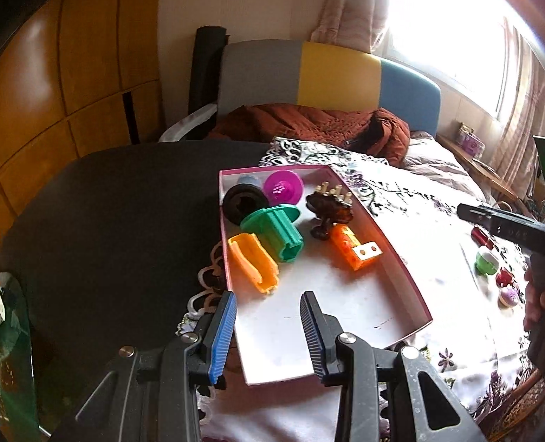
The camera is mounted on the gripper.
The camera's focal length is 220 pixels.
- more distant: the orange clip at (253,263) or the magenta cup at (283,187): the magenta cup
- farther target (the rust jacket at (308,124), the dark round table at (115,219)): the rust jacket
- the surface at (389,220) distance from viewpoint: 31 centimeters
